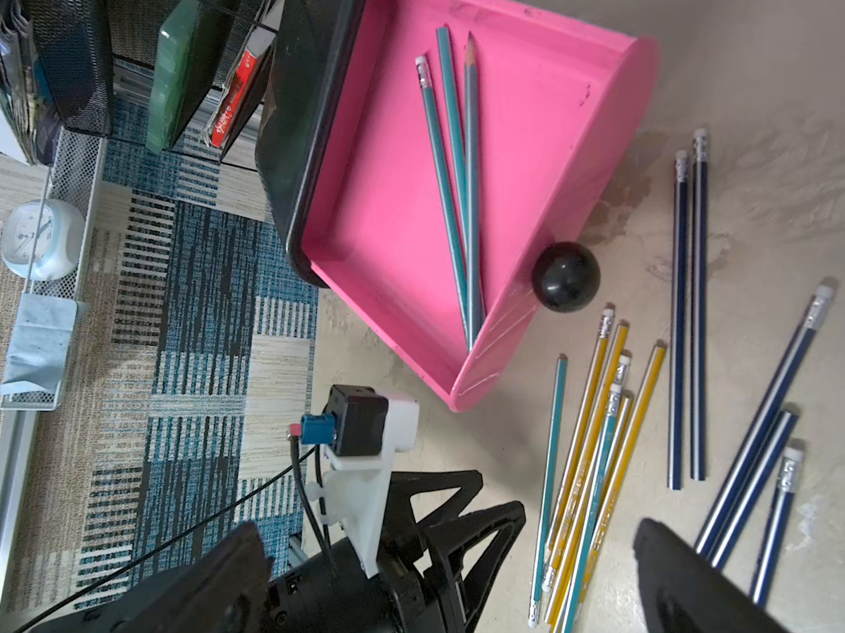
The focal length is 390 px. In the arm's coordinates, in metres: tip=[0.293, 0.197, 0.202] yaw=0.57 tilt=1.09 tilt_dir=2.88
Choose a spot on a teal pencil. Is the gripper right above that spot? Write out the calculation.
Teal pencil: pixel (423, 63)
Spot straight below the gripper: (728, 488)
Offset right in the picture ≈ -0.082 m
Offset up in the picture ≈ 0.230 m
Picture right, in the arm's axes = (cos(yaw), sin(yaw)) = (cos(0.57), sin(0.57)) = (0.842, 0.540)
Picture up, in the arm's axes = (-sin(yaw), cos(yaw)) = (-0.540, 0.842)
Move = offset right * picture right + offset up * picture up = -0.082 * (0.842, 0.540) + 0.230 * (-0.540, 0.842) = (-0.193, 0.149) m
Target = tip + move = (0.293, 0.197) + (-0.193, 0.149) = (0.100, 0.346) m
Length of the move = sqrt((-0.193)^2 + 0.149^2) = 0.244 m
Lined up (within 0.02 m)? 0.244 >= 0.02, so no
